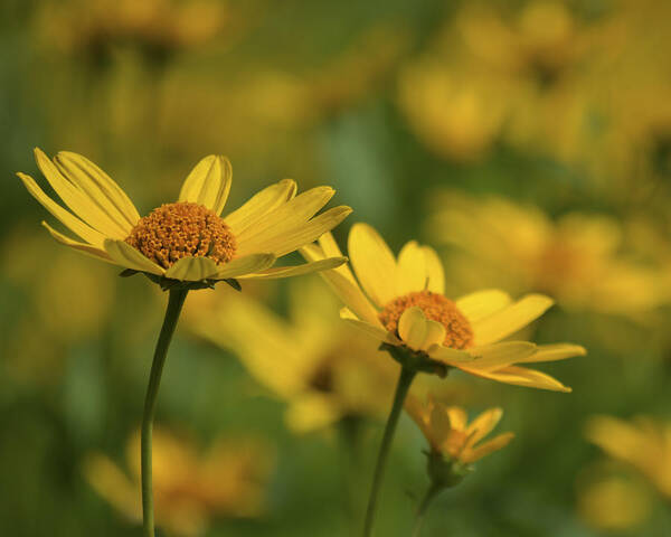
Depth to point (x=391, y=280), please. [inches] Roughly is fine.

About 11 in

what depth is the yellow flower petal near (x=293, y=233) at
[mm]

About 251 mm

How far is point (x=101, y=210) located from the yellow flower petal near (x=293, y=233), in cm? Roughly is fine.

About 4 cm

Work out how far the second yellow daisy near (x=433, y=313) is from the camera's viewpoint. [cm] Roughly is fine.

About 27 cm

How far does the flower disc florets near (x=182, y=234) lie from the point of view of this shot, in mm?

About 256 mm

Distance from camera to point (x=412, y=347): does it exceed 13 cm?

Yep

